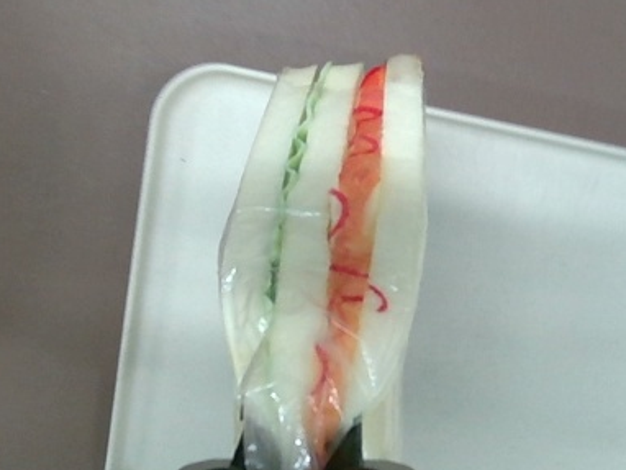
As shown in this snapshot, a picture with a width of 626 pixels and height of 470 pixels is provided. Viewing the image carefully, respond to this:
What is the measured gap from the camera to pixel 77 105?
0.332 metres

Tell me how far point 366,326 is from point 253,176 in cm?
5.3

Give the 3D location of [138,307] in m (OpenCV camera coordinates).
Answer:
(-0.094, 0.039, 0.351)

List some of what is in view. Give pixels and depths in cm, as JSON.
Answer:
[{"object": "wrapped wedge", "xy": [328, 302], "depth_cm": 14.7}]

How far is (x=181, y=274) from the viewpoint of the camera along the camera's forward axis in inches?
13.66

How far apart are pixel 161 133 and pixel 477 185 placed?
0.542 ft

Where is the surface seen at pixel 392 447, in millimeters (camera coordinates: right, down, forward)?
(19, 49, 147)

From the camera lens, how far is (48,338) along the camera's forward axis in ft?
1.185

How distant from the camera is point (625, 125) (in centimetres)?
31.9

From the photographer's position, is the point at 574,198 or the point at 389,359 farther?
the point at 574,198

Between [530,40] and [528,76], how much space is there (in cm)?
1.8

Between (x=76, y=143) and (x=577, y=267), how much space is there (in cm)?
27.4

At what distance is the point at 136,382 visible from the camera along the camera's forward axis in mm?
361

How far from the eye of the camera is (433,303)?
0.344 m

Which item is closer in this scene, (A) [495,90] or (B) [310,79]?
(B) [310,79]

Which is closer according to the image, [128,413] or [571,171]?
[571,171]

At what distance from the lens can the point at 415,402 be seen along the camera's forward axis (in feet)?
1.173

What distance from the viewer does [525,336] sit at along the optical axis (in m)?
0.347
